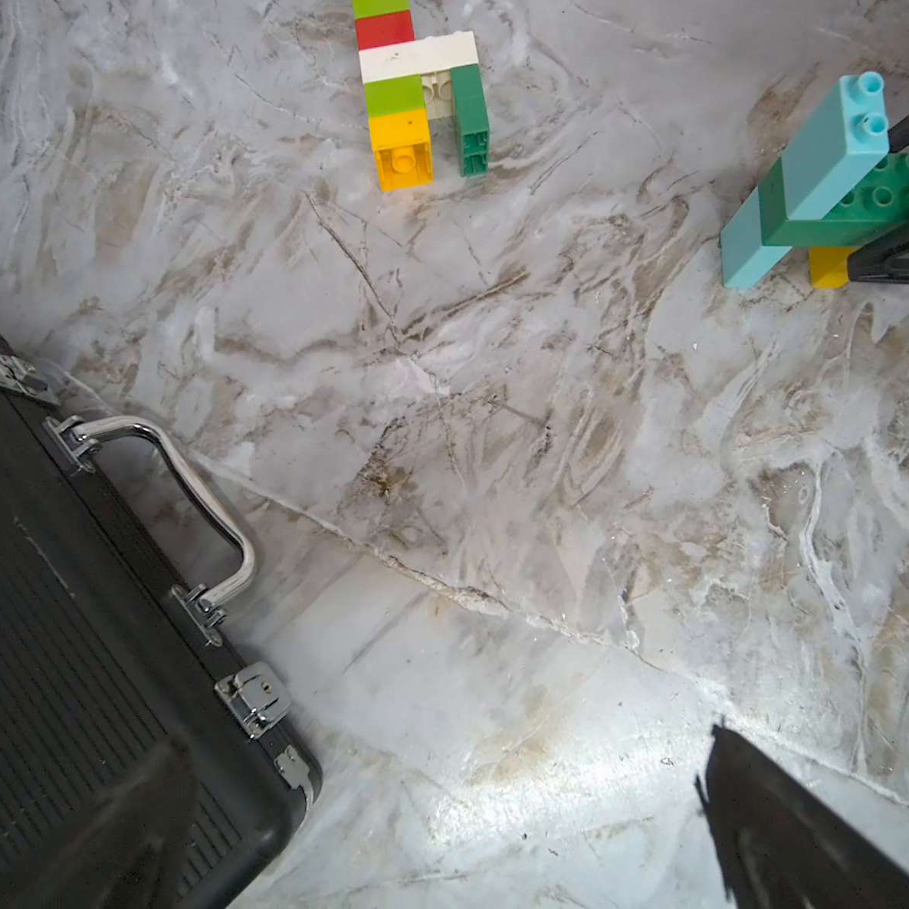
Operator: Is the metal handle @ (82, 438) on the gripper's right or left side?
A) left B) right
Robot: A
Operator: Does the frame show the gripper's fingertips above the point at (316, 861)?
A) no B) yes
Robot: B
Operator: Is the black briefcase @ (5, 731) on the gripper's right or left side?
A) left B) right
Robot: A
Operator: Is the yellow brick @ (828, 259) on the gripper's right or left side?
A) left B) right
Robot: B
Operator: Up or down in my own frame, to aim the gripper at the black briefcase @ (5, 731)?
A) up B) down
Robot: B
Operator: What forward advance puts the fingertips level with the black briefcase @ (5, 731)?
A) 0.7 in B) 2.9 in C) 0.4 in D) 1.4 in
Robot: B
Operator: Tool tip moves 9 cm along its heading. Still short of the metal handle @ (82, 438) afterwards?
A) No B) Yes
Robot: B
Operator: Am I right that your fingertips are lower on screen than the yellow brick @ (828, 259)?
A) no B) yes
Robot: B
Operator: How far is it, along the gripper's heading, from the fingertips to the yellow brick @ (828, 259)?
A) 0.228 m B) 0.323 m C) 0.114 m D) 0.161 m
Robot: A
